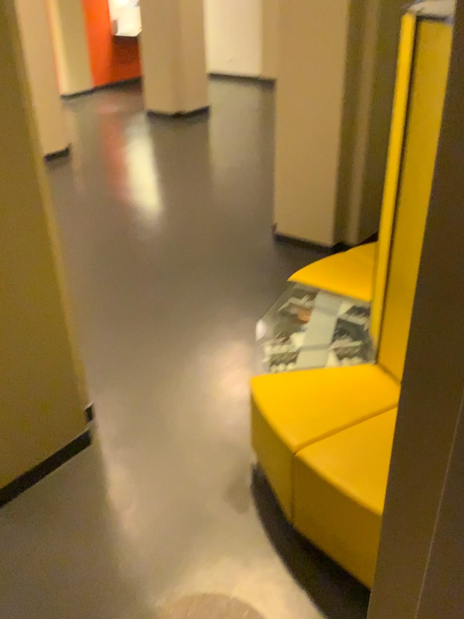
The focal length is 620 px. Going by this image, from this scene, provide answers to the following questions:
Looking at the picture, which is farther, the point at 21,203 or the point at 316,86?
the point at 316,86

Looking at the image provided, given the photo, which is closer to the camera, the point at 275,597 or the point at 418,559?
the point at 418,559

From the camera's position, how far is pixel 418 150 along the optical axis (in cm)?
223

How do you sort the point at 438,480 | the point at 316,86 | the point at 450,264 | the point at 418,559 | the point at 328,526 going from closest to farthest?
the point at 450,264 → the point at 438,480 → the point at 418,559 → the point at 328,526 → the point at 316,86

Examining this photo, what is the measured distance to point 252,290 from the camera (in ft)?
15.2

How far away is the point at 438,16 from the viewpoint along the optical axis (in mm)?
2176

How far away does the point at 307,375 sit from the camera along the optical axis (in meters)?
2.78

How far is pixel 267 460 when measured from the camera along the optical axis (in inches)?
105

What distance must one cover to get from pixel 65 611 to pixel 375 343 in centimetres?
166

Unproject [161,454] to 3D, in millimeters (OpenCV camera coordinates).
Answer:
(-354, 731, 3122)

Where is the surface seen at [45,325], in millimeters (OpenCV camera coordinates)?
(-825, 72, 2732)

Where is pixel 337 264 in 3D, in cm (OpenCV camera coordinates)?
(65, -28, 387)

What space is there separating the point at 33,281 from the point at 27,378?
439 mm

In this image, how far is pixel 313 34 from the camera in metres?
4.28

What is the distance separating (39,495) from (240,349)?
1.56 m

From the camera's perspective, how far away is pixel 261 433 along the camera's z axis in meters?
2.63

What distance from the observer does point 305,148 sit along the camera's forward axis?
466 cm

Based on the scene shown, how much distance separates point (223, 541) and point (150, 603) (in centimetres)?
40

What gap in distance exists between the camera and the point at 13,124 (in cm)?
235

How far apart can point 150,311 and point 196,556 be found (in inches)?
83.9

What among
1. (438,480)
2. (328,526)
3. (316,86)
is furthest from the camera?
(316,86)

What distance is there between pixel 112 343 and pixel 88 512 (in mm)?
1442

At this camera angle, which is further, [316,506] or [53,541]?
[53,541]
